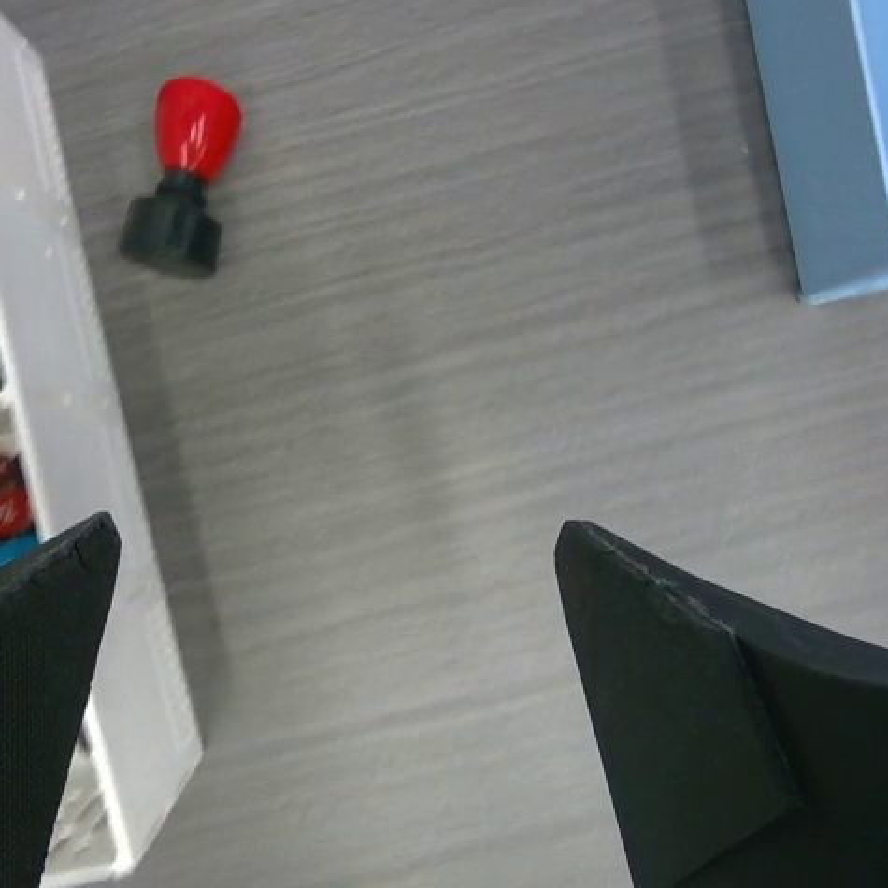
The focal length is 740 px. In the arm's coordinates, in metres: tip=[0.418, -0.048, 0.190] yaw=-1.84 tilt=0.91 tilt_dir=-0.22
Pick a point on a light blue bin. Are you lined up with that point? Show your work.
Light blue bin: pixel (859, 64)
Going straight down, the gripper lands at: (372, 498)
Offset right in the image ~ 0.172 m
Offset up in the image ~ 0.154 m
Image right, in the arm's axes = (cos(yaw), sin(yaw)) = (cos(-1.84), sin(-1.84)) = (-0.266, -0.964)
Image up, in the arm's axes = (-sin(yaw), cos(yaw)) = (0.964, -0.266)
Move = offset right * image right + offset up * image up = 0.172 * (-0.266, -0.964) + 0.154 * (0.964, -0.266) = (0.103, -0.207) m
Goal = tip + move = (0.418, -0.048) + (0.103, -0.207) = (0.521, -0.255) m
Distance to move = sqrt(0.103**2 + (-0.207)**2) = 0.231 m
Lined up (within 0.02 m)? 0.231 >= 0.02, so no
